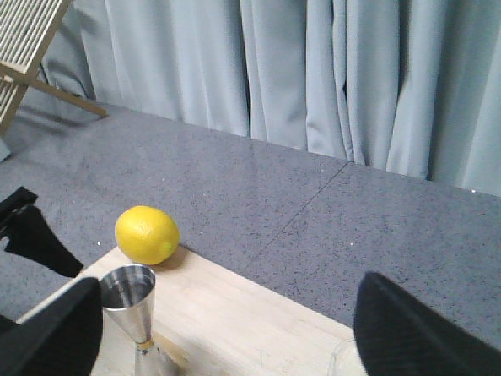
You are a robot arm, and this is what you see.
Q1. Where is the wooden board near 243,343 relative to the jigger near 126,288 in the image, left or right?
[a] left [b] right
A1. b

Q2. After a forward step of 40 centimeters, would the gripper's fingertips sit beyond the wooden board near 243,343?
[a] Yes [b] No
A2. a

